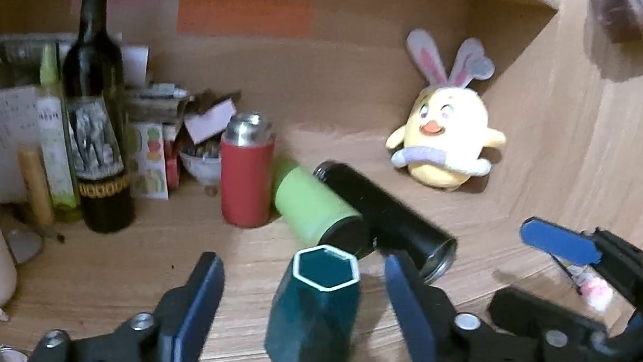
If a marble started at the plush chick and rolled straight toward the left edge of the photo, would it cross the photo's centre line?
yes

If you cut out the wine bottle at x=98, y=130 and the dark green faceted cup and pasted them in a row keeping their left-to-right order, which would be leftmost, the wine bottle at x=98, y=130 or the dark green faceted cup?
the wine bottle

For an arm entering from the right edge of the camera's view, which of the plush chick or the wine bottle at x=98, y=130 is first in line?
the plush chick

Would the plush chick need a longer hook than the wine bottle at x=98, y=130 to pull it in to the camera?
yes

